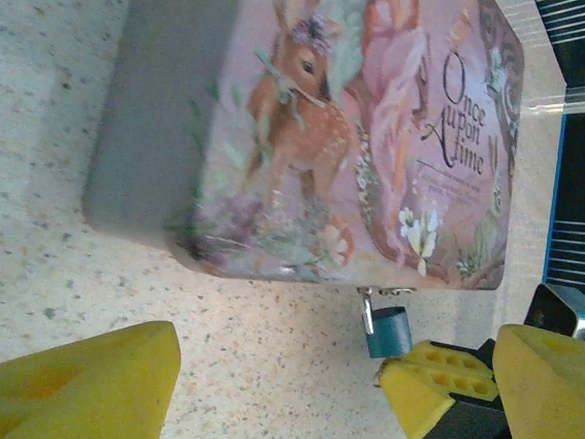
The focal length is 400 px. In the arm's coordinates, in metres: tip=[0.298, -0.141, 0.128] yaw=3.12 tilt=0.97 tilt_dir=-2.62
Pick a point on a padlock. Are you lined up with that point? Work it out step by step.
Padlock: pixel (389, 328)
Spot straight below the gripper: (119, 271)
Gap right in the image ~ 0.116 m
Gap up in the image ~ -0.043 m
Image right, in the arm's axes = (cos(yaw), sin(yaw)) = (cos(3.12), sin(3.12)) = (-1.000, 0.022)
Image up, in the arm's axes = (-sin(yaw), cos(yaw)) = (-0.022, -1.000)
Move = gap right * image right + gap up * image up = 0.116 * (-1.000, 0.022) + (-0.043) * (-0.022, -1.000) = (-0.115, 0.046) m
New position = tip + move = (0.298, -0.141) + (-0.115, 0.046) = (0.183, -0.095) m
Length of the move = sqrt((-0.115)**2 + 0.046**2) = 0.124 m
Lined up (within 0.02 m)? 0.124 >= 0.02, so no
